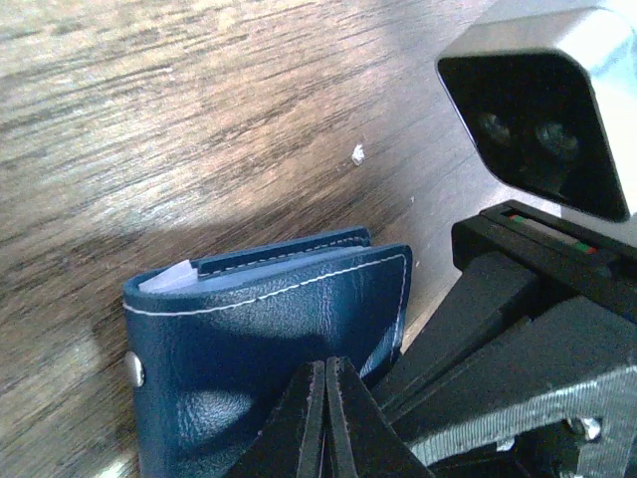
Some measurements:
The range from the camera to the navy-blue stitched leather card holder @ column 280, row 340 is eight centimetres.
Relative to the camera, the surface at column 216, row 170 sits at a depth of eight centimetres.
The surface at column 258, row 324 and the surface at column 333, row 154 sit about five centimetres from each other.
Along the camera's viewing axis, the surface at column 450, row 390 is nine centimetres out.
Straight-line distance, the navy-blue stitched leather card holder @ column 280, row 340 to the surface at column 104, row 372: four centimetres.
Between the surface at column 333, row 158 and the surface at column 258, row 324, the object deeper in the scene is the surface at column 333, row 158.
